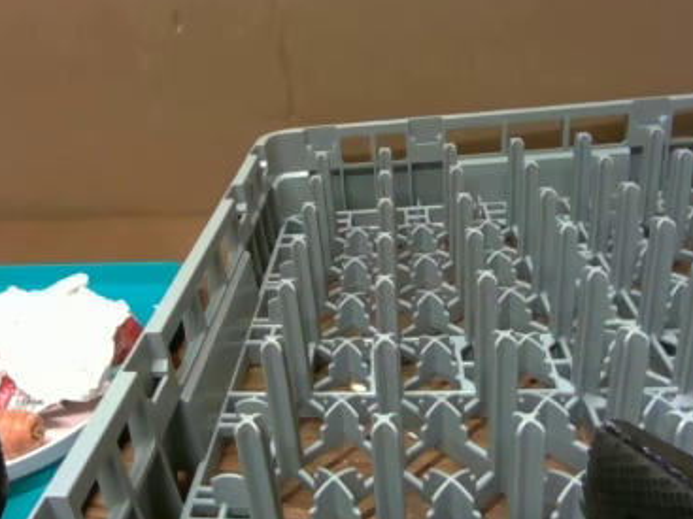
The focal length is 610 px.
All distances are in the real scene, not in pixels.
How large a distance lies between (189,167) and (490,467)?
0.454 metres

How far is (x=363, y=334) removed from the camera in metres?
0.425

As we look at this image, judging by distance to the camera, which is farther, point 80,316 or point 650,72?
point 650,72

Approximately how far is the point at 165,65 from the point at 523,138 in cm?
34.9

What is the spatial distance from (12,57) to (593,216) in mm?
586

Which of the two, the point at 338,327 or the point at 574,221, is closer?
the point at 338,327

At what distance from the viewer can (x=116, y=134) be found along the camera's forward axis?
0.635 m

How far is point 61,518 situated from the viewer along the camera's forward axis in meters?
0.201

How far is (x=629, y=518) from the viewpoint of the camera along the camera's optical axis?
89 mm

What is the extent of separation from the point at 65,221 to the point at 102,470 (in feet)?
1.749

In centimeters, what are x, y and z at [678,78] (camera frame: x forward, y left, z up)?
(53.7, -28.2, 15.5)

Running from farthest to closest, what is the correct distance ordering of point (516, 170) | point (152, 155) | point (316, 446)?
1. point (152, 155)
2. point (516, 170)
3. point (316, 446)

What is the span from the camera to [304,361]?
0.354 m

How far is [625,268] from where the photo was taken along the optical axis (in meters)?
0.439

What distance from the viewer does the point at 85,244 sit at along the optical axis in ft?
2.061

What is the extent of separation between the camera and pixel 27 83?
0.623 m

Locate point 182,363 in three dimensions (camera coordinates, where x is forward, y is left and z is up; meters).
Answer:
(0.315, 0.085, -0.054)

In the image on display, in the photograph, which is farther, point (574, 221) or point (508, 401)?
point (574, 221)

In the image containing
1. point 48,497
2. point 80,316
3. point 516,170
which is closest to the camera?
point 48,497

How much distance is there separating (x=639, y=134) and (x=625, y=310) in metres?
0.192

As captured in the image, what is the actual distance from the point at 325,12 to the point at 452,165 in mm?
179

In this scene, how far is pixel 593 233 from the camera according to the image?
0.487m

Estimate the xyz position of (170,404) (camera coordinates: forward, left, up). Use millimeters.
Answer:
(290, 84, -69)
